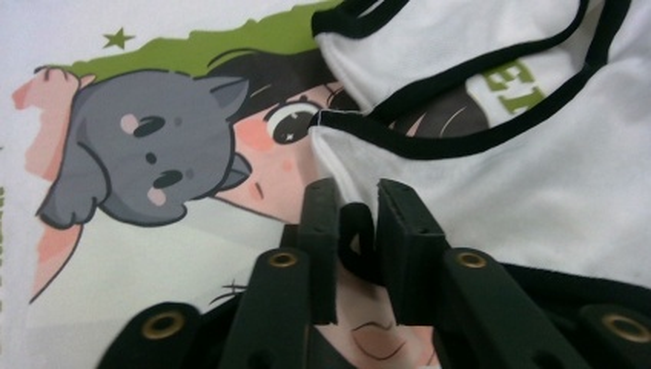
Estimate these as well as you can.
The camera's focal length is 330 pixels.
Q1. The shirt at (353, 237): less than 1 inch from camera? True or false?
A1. false

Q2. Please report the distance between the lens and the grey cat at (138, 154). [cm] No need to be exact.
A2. about 12 centimetres

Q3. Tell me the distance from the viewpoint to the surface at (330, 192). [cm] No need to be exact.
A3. about 9 centimetres

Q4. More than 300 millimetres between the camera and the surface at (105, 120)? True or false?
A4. false

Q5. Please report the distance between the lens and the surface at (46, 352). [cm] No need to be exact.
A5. about 9 centimetres

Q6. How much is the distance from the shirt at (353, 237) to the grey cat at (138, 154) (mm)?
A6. about 86 millimetres

